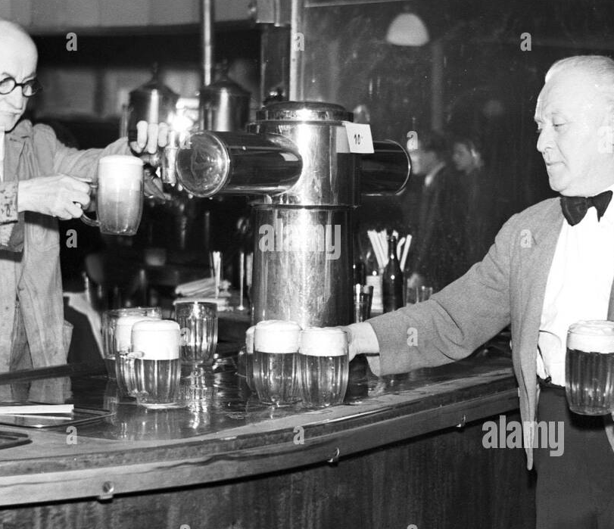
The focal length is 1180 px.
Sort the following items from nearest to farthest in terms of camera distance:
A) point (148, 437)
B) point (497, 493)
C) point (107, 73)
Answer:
point (148, 437), point (497, 493), point (107, 73)

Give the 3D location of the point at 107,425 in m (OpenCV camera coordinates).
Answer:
(-0.43, 0.35, 2.54)

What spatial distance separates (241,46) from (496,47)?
3428 millimetres

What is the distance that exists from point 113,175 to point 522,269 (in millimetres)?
1034

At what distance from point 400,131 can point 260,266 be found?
205cm

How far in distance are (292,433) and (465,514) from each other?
90 centimetres

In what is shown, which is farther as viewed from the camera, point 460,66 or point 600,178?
point 460,66

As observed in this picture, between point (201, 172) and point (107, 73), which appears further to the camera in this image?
point (107, 73)

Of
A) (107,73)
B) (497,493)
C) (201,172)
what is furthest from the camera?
(107,73)

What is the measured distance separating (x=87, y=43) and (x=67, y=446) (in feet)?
22.1

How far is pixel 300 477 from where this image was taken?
2693mm

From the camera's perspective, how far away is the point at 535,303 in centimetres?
285

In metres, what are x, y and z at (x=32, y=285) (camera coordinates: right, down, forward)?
(-0.89, 0.07, 3.82)

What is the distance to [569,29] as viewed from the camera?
194 inches

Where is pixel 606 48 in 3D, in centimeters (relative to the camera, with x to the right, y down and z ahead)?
(122, -88, 482)

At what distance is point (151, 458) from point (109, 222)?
31.0 inches

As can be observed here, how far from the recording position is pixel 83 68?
8.75 meters

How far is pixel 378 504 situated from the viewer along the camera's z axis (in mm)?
2926

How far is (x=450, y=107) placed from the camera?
503cm

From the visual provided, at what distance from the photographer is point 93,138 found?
8718 mm

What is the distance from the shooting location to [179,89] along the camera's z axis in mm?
8553

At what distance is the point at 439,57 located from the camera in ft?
16.5

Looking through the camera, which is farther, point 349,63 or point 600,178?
point 349,63
